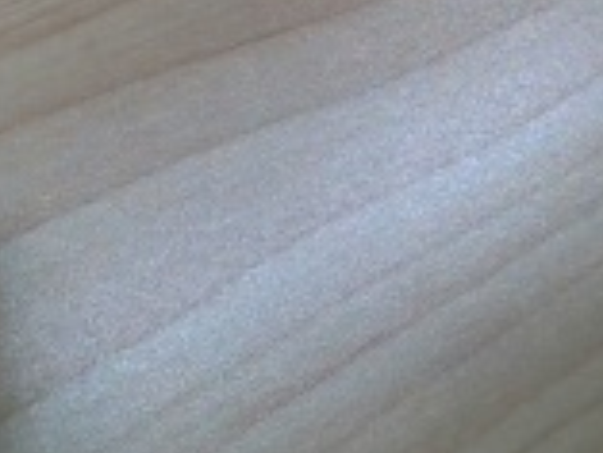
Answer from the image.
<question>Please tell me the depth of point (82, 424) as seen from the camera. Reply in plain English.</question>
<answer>12.5 cm or so.</answer>
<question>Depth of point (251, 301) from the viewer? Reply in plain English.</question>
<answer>13.2 cm from the camera.</answer>
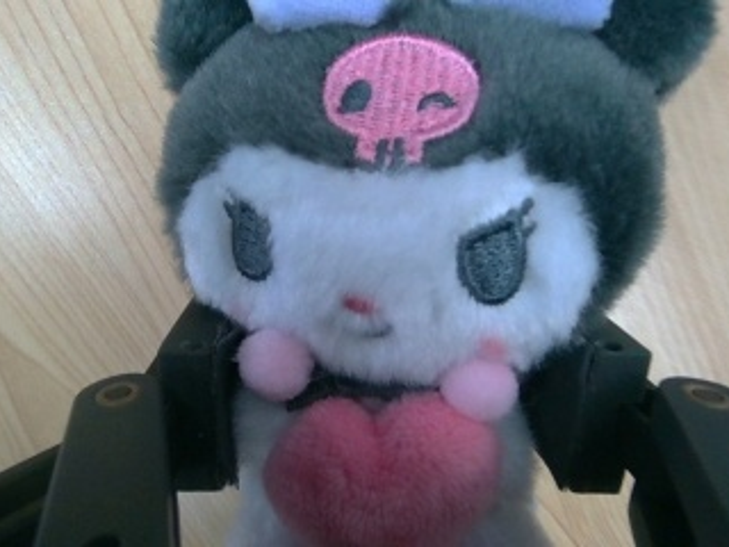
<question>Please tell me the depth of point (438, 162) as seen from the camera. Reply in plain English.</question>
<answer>6.5 cm or so.</answer>
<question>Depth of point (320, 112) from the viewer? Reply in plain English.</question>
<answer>6.4 cm from the camera.</answer>
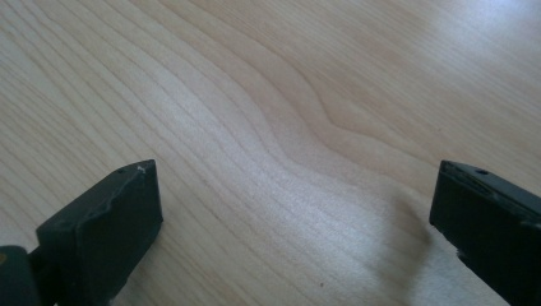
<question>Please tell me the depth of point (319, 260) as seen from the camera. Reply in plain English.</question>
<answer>9.5 cm or so.</answer>
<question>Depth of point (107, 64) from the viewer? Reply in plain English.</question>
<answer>12.7 cm from the camera.</answer>
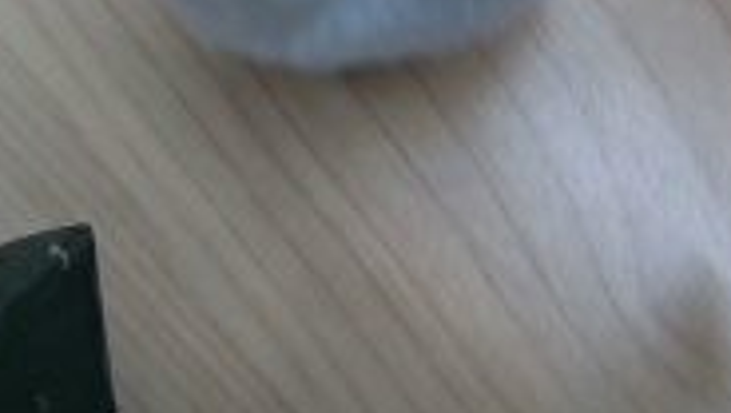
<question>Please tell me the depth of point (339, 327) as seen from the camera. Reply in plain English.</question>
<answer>12.4 cm or so.</answer>
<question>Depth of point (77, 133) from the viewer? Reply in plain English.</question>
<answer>12.9 cm from the camera.</answer>
